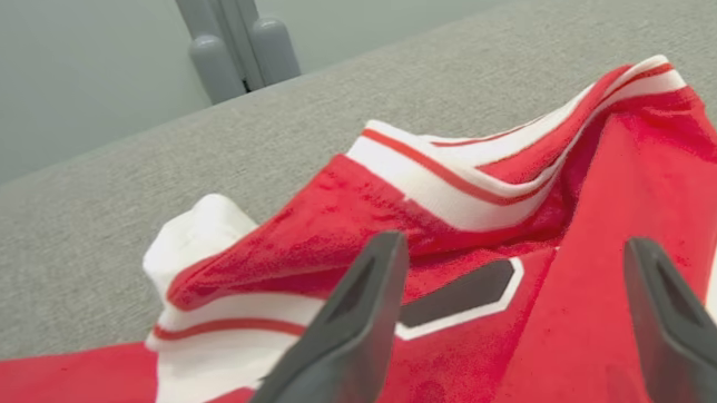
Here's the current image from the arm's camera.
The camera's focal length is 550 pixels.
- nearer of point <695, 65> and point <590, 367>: Point <590, 367>.
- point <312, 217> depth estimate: 14.6 cm.
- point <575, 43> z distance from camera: 33.2 cm.
